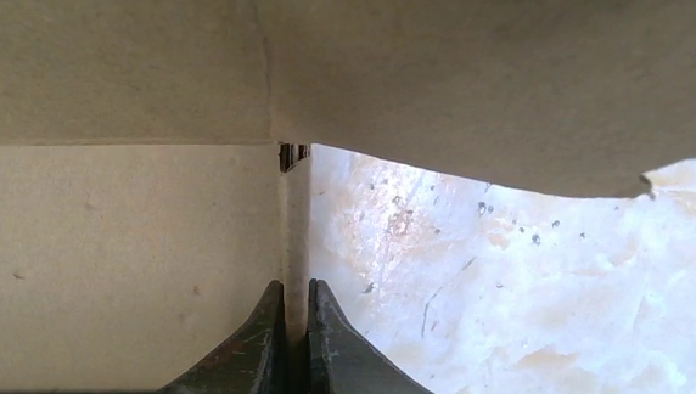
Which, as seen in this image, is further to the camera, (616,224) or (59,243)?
(616,224)

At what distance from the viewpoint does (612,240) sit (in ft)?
0.56

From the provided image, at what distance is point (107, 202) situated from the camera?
143mm

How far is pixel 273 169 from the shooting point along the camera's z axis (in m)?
0.15

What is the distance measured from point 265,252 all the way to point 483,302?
7.2cm

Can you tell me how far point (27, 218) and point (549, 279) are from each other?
6.24 inches

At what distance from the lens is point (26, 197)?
14.0cm

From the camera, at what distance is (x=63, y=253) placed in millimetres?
144

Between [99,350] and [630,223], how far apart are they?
0.557ft

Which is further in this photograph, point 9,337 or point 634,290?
point 634,290

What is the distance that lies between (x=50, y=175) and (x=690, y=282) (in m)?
0.20

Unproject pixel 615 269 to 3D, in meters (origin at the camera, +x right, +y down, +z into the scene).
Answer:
(0.086, 0.024, 0.174)

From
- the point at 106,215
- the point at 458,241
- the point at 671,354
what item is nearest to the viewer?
the point at 106,215

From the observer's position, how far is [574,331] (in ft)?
0.58

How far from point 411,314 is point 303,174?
0.189ft

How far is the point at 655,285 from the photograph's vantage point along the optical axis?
177 millimetres

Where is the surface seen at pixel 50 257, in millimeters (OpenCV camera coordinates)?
(-85, 17, 144)

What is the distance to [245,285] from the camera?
0.502ft

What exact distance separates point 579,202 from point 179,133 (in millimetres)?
121

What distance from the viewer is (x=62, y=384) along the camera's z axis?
154 mm

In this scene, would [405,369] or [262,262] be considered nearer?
[262,262]

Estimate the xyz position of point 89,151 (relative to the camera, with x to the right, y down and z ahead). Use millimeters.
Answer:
(-70, -12, 139)

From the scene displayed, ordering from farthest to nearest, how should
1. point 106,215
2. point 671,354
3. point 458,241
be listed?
point 671,354
point 458,241
point 106,215
